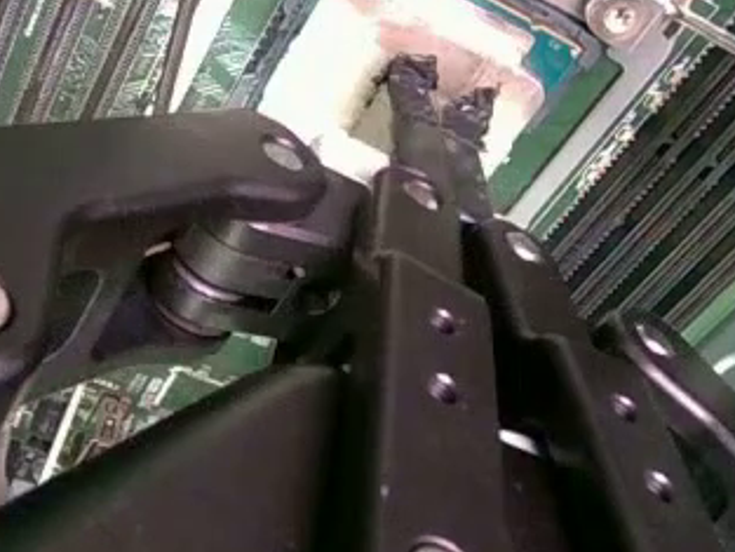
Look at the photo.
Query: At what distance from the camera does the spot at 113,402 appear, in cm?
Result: Approximately 22.0 cm.
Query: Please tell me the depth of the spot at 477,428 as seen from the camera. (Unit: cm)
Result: 8.1 cm from the camera.
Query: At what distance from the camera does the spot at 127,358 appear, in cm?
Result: Approximately 10.4 cm.
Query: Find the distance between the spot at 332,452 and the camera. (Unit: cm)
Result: Somewhere near 7.9 cm.
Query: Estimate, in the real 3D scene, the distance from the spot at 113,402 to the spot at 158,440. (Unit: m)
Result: It comes to 0.155 m.
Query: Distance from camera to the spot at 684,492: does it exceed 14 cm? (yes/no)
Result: no
